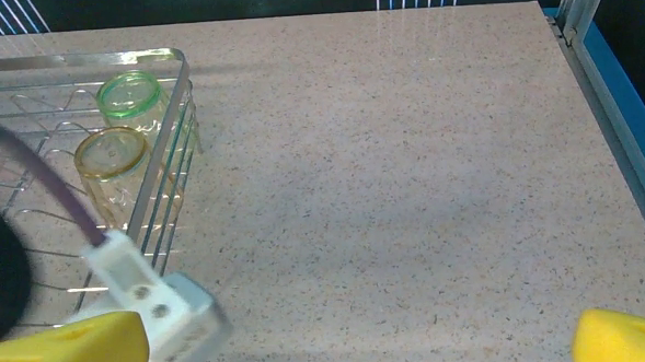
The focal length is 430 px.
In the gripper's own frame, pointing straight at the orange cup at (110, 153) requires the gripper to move down.
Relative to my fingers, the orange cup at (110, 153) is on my left.
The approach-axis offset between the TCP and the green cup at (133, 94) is 30 cm.
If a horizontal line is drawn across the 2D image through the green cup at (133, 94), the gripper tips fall below it.
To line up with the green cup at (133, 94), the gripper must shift left.
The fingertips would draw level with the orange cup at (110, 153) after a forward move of 25 cm.
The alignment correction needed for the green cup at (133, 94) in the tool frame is 20 cm left and 3 cm down.
